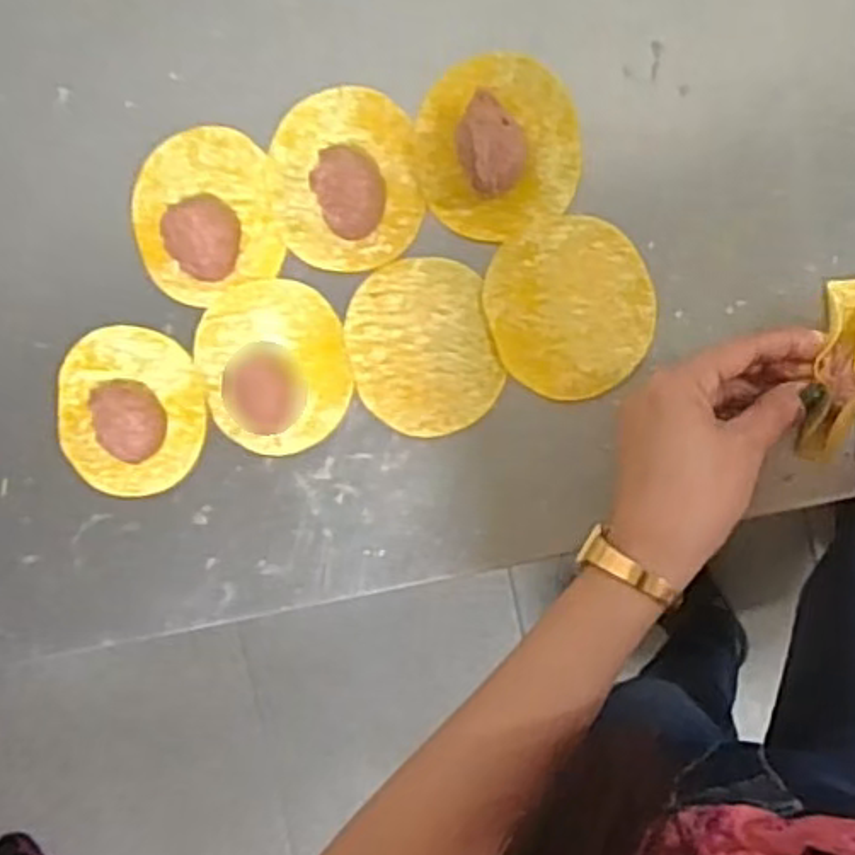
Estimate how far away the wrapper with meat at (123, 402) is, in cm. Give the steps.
Edges: (131, 325), (131, 499)
Real span ≈ 8.8 cm
Apparent span = 499 - 325 = 174 px
Focal length ≈ 970 px
Depth = focal length × real span / apparent span = 970 × 8.8 / 174 = 49.1 cm
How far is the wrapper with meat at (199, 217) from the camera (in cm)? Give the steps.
Edges: (208, 125), (208, 307)
Real span ≈ 8.9 cm
Apparent span = 307 - 125 = 182 px
Depth = focal length × real span / apparent span = 970 × 8.9 / 182 = 47.4 cm
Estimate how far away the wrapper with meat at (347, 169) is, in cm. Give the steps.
Edges: (346, 86), (346, 274)
Real span ≈ 8.9 cm
Apparent span = 274 - 86 = 188 px
Depth = focal length × real span / apparent span = 970 × 8.9 / 188 = 45.9 cm
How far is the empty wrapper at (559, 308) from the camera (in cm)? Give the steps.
Edges: (570, 215), (570, 404)
Real span ≈ 9.1 cm
Apparent span = 404 - 215 = 189 px
Depth = focal length × real span / apparent span = 970 × 9.1 / 189 = 46.7 cm
